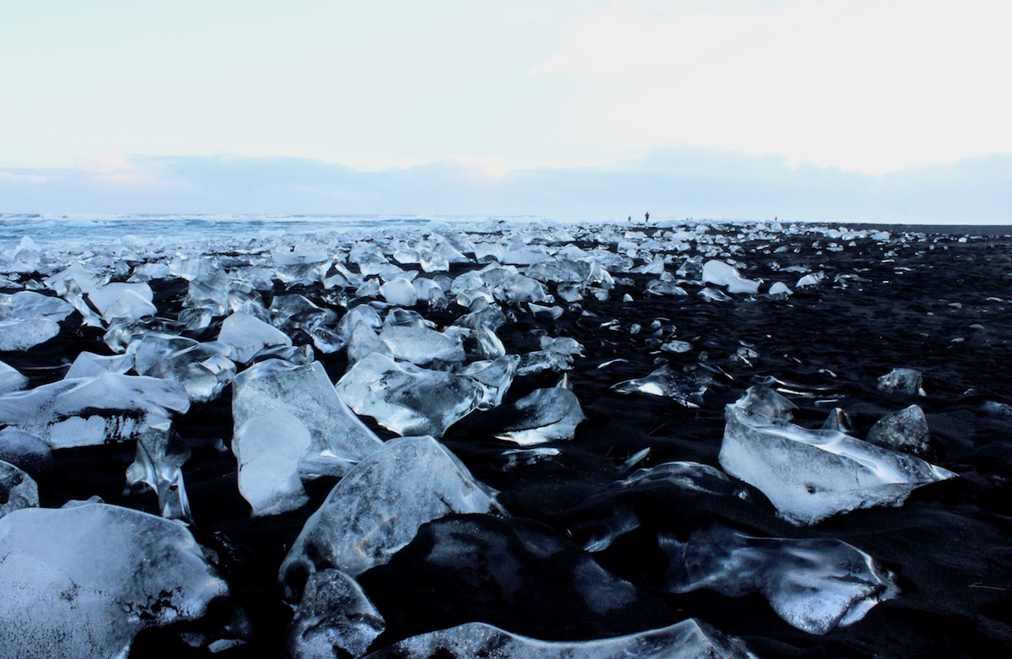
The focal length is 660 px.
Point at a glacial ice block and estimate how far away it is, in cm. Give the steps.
Pixel: (816, 466)
Endpoints: (722, 444), (952, 476)
Apparent size = sqrt((952 - 722)^2 + (476 - 444)^2) = 232 px
Actual size ≈ 63.0 cm
Depth = focal length * actual size / apparent size = 660 * 63.0 / 232 = 179.2 cm
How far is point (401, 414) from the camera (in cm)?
231.0
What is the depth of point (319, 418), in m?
2.006
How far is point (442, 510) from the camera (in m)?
1.527
